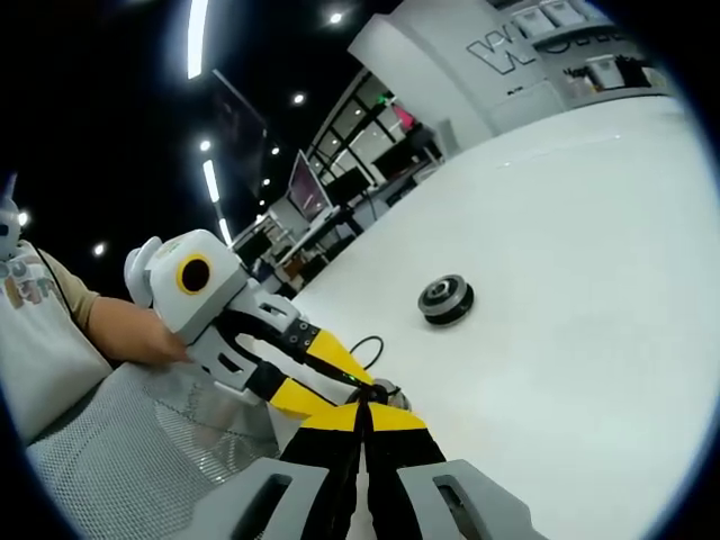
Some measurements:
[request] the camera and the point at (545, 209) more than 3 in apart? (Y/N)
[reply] Y.
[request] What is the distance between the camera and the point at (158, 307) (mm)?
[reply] I'd estimate 108 mm.
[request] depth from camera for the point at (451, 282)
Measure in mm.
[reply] Maybe 173 mm.
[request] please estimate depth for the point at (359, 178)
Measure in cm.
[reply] Its depth is about 240.1 cm.
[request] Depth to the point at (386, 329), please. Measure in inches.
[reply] Roughly 8.7 in from the viewpoint.
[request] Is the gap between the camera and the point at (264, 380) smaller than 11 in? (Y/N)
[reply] Y.
